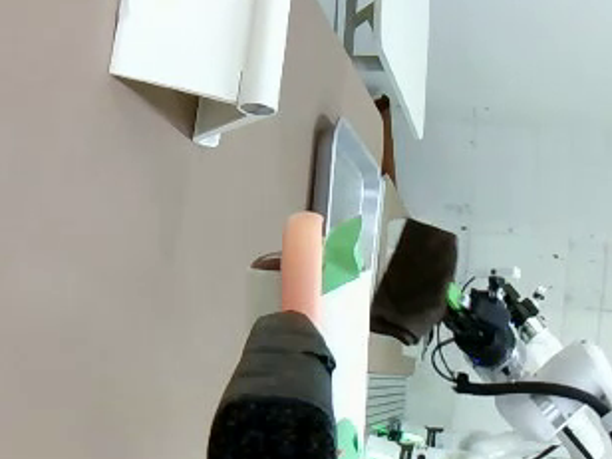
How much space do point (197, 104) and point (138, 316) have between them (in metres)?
0.177

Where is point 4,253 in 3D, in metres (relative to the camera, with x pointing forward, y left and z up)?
(0.353, 0.156, -0.010)

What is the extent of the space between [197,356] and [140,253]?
0.129m

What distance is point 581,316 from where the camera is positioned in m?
2.722

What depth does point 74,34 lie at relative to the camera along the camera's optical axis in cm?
40.1

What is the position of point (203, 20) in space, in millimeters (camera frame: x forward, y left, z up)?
(455, 63, 137)

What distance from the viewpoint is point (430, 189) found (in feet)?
9.564

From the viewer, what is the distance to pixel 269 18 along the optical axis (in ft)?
1.495

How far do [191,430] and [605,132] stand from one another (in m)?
2.711

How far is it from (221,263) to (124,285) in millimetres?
158

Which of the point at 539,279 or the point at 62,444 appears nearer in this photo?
the point at 62,444

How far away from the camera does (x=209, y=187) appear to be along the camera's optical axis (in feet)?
1.930

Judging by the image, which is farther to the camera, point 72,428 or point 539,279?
point 539,279

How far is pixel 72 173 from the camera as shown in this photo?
0.410 m

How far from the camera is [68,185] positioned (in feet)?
1.329

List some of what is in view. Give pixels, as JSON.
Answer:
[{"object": "salmon-pink handle", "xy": [299, 265]}]

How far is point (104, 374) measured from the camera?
0.445 meters

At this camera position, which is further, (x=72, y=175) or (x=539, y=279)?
(x=539, y=279)
